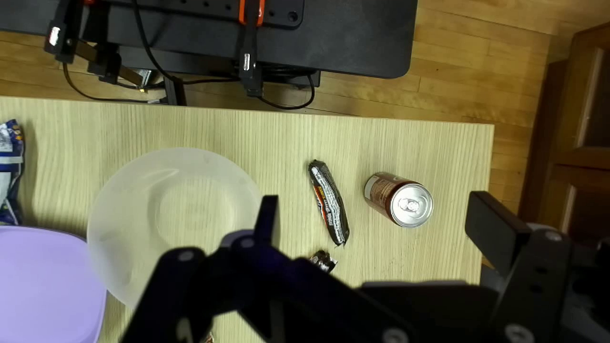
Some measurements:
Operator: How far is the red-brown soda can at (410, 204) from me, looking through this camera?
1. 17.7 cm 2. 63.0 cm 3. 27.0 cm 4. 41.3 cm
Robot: 4.
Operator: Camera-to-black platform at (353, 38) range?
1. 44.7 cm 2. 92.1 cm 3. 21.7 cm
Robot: 1.
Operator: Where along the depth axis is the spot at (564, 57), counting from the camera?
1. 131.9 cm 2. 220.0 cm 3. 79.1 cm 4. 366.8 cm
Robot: 1.
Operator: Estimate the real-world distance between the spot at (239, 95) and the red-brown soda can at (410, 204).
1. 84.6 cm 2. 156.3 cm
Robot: 1.
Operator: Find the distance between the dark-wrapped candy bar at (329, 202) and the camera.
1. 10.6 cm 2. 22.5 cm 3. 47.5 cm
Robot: 3.
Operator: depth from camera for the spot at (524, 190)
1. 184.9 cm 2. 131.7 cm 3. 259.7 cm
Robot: 2.
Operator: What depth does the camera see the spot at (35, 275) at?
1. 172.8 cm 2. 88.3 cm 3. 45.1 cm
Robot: 3.
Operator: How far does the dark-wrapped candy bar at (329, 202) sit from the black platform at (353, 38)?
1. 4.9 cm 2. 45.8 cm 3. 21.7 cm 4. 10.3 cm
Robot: 3.
